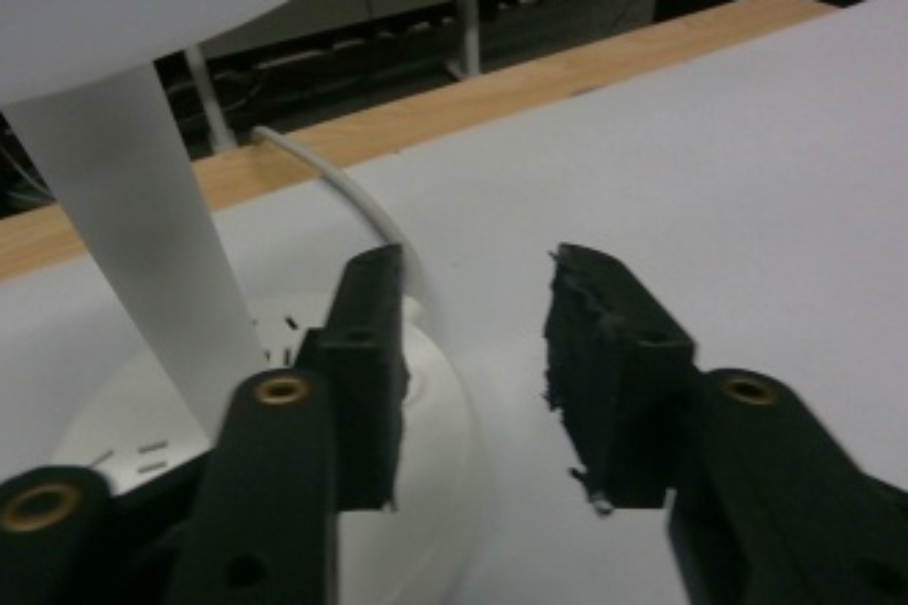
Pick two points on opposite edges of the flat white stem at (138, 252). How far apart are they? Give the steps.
Physical span ≈ 2.2 cm
Opposite edges: (102, 274), (206, 212)
Apparent span = sqrt((206 - 102)^2 + (274 - 212)^2) = 121 px
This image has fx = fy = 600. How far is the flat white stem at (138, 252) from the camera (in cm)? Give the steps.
Distance from the camera = focal length * physical span / apparent span = 600 * 2.2 / 121 = 10.9 cm
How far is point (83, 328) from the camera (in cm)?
24.3
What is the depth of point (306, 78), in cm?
190.3
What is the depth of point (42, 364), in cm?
23.0
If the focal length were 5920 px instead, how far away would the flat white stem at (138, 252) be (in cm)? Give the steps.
Distance from the camera = focal length * physical span / apparent span = 5920 * 2.2 / 121 = 107.6 cm
